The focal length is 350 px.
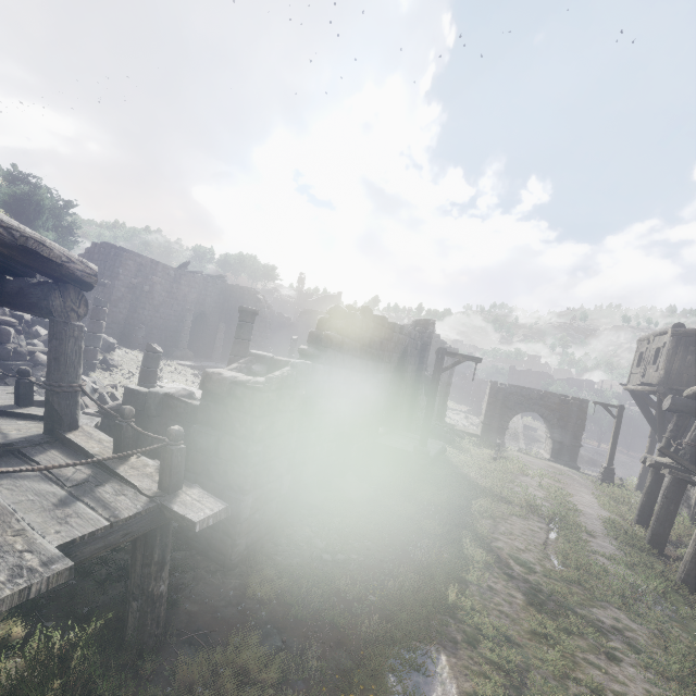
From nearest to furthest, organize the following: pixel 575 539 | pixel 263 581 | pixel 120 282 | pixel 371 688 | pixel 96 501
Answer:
pixel 96 501 < pixel 371 688 < pixel 263 581 < pixel 575 539 < pixel 120 282

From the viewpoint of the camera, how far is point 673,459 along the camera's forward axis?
9648 millimetres

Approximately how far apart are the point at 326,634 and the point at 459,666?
6.00ft

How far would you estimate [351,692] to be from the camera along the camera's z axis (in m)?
4.21

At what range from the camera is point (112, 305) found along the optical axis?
22641mm

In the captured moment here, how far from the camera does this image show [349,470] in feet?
36.1

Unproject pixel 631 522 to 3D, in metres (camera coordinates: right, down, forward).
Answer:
(10.61, 6.54, 13.04)

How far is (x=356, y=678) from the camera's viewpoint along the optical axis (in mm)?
4242

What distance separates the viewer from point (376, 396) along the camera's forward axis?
12031 millimetres

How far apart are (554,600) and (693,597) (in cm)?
427

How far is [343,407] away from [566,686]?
6.86 metres

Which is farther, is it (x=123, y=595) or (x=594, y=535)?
(x=594, y=535)

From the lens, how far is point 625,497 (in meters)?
16.5

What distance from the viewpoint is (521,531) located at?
31.0ft

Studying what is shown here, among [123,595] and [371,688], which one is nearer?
[371,688]

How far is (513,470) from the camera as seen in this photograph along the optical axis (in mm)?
16766

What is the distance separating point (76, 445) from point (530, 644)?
742 centimetres

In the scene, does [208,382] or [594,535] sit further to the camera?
[594,535]

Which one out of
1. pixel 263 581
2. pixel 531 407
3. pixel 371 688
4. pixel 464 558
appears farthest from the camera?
pixel 531 407

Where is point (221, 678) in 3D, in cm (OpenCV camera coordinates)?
(-141, 367, 387)

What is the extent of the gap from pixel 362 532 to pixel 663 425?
1892 centimetres

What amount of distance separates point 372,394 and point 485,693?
25.6 feet

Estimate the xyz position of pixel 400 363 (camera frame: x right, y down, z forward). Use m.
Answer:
(2.47, 0.74, 16.30)
